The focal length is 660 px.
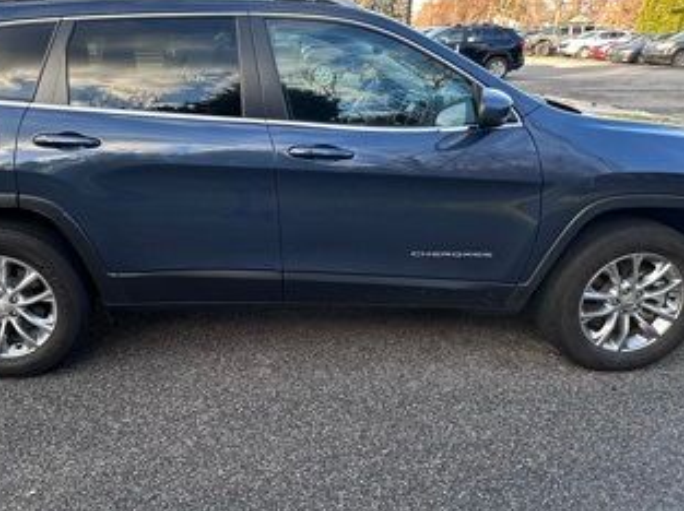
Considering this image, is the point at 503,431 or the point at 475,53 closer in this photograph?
the point at 503,431

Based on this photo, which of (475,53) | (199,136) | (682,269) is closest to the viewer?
(199,136)

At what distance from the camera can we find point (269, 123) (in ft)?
9.83

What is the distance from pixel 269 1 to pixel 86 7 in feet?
2.92

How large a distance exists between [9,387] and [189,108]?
63.6 inches

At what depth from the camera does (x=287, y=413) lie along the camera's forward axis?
304cm

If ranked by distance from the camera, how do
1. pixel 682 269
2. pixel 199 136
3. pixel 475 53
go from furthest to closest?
pixel 475 53
pixel 682 269
pixel 199 136

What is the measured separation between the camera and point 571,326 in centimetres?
350

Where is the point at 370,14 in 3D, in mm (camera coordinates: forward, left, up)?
(3222, -128, 1195)

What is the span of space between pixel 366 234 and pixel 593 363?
1.35 m

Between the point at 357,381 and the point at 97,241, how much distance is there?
4.71ft

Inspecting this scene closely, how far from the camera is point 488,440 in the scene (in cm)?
298

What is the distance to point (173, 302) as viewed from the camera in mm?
3233

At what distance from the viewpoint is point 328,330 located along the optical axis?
3808 millimetres

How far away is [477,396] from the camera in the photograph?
3285 millimetres

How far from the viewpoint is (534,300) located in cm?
356

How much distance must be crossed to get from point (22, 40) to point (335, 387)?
2.24 metres

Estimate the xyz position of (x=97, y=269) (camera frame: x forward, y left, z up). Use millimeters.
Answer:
(3080, 1194, -66)

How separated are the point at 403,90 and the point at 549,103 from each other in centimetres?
85

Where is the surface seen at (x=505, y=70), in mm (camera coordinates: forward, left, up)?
(23771, -5589, 6544)

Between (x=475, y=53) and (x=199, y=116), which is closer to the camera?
(x=199, y=116)

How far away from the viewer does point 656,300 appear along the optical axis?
360 cm

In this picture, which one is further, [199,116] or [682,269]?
[682,269]
